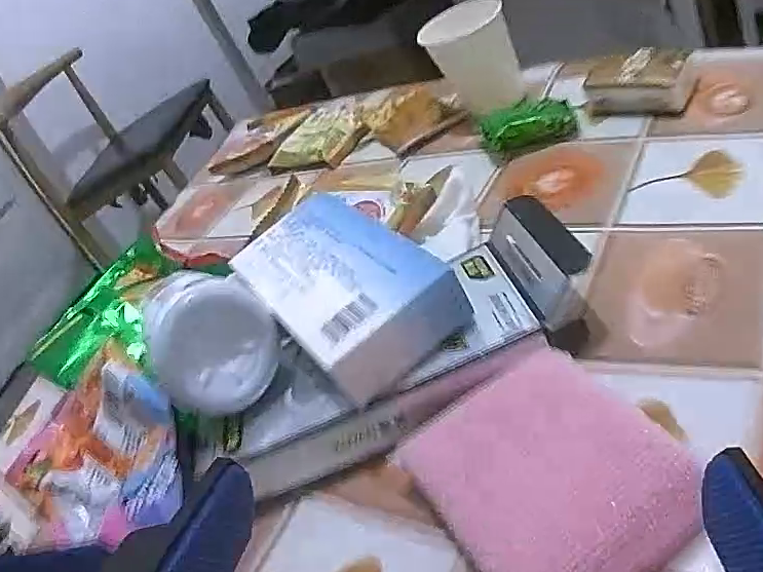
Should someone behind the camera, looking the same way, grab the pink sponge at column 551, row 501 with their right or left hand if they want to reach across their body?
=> left
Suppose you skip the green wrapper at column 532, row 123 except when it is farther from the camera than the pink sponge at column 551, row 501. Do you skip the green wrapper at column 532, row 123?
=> no
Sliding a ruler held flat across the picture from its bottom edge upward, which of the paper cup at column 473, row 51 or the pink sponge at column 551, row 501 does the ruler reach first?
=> the pink sponge
